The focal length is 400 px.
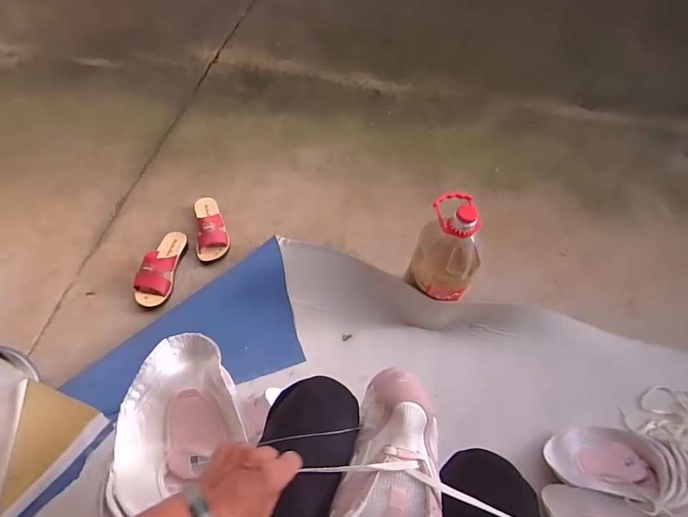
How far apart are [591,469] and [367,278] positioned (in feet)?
2.04

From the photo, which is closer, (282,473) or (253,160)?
(282,473)

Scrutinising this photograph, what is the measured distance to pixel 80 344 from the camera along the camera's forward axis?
3.080 ft

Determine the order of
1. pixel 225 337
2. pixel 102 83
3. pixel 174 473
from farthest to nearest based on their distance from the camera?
pixel 102 83, pixel 225 337, pixel 174 473

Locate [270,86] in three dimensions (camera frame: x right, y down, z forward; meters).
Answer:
(-0.312, -0.736, 1.693)

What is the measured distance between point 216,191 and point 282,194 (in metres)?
0.22

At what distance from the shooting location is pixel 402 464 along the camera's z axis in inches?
17.96

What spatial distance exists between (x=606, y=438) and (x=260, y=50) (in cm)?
190.2

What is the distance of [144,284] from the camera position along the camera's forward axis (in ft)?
3.29

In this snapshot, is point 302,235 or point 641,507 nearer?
point 641,507

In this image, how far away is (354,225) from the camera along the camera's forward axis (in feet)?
4.20

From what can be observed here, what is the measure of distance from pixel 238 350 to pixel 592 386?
855 mm

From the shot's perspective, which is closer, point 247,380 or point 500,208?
point 247,380

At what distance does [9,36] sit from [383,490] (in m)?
2.34

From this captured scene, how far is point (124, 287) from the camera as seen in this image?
1.04 metres

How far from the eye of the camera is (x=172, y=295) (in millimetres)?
1017

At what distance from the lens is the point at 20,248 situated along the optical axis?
1069mm

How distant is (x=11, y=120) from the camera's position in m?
1.48

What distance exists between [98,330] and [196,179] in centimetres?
58.0

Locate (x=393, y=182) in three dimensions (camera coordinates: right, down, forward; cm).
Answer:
(17.5, -26.9, 140.2)

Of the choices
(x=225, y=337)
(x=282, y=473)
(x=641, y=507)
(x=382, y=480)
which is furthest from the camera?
(x=225, y=337)

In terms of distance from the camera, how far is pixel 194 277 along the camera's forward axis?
1071 millimetres

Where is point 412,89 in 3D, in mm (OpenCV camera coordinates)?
(298, -737, 1733)
